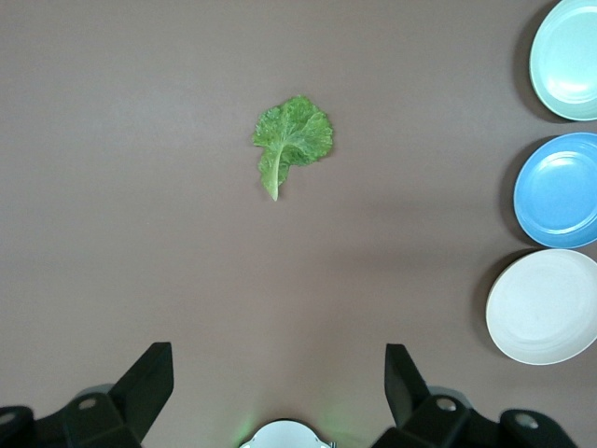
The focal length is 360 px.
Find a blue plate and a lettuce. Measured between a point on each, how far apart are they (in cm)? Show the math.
Blue plate: at (560, 192), depth ≈ 62.1 cm
Lettuce: at (290, 141), depth ≈ 59.4 cm
Difference across the image ≈ 47.3 cm
Depth difference = 62.1 - 59.4 = 2.7 cm
Straight-line distance = sqrt(difference across the image^2 + depth difference^2) = sqrt(47.3^2 + 2.7^2) = 47.4 cm
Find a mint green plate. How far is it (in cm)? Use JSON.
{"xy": [569, 56], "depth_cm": 57.6}
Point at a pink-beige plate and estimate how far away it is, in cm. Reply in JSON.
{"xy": [547, 309], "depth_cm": 67.1}
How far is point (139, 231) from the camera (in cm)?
64.3
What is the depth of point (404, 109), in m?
0.60
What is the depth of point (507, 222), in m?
0.64
